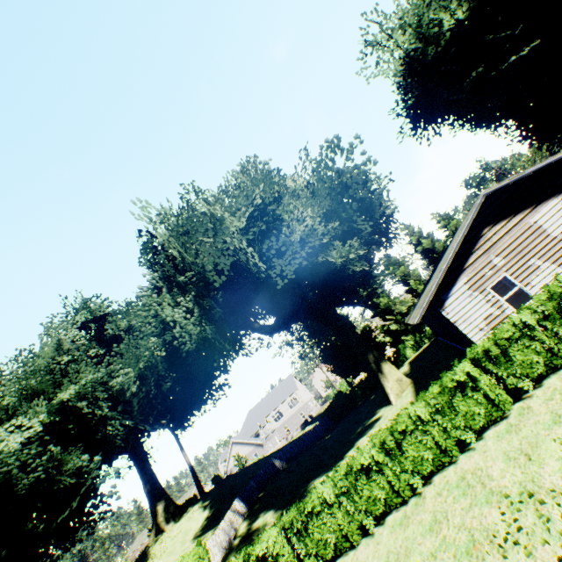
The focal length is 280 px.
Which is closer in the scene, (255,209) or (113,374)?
(255,209)

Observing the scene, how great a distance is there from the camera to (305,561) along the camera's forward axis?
8875 mm

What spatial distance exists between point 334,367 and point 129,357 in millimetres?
31463

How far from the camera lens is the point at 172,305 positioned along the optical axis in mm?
20625

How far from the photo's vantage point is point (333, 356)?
146 ft

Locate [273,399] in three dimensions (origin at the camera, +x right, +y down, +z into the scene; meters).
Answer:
(-1.91, 30.38, 71.75)

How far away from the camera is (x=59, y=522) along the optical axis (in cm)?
2102

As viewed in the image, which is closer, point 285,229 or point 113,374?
point 285,229

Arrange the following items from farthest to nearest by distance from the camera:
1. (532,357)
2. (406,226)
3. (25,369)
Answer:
1. (406,226)
2. (25,369)
3. (532,357)

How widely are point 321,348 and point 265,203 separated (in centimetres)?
3818

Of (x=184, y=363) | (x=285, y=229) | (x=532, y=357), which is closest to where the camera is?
(x=532, y=357)

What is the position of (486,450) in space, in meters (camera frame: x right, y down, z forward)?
(5.79, 4.77, 7.93)

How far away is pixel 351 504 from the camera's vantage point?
8.93 metres

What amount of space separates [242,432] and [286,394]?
13.2m

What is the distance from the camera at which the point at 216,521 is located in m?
25.3

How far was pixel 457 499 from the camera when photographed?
712 centimetres

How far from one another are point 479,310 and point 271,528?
12191 millimetres

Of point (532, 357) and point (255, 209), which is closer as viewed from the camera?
point (532, 357)

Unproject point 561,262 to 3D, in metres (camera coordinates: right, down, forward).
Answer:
(11.87, -0.80, 11.89)

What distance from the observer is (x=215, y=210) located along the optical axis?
655 inches

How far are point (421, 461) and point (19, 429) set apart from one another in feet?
85.8

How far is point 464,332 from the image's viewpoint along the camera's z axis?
12.9 meters

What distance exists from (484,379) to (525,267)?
658 cm
